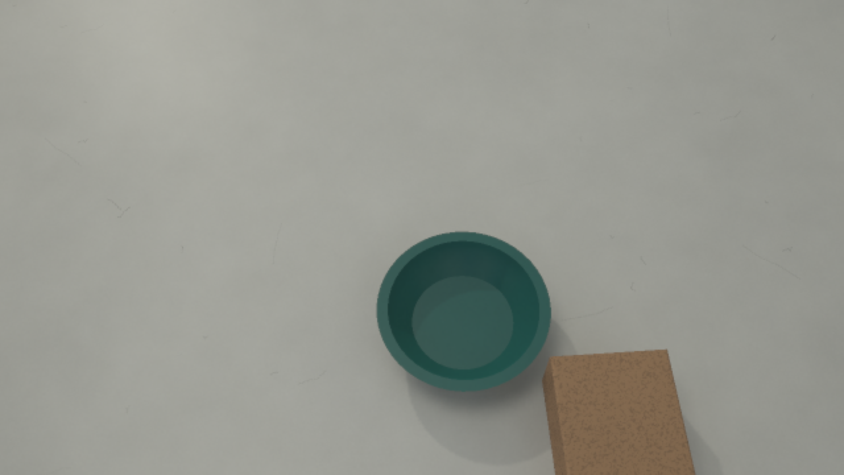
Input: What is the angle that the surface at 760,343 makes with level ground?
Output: 0 degrees
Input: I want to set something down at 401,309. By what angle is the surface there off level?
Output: 54 degrees
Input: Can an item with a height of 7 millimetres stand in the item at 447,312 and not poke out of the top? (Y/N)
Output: Y
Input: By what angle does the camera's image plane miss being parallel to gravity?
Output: 61 degrees
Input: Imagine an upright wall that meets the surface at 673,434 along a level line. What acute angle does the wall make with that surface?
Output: 90 degrees
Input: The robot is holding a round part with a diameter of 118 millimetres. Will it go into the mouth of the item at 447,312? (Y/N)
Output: N
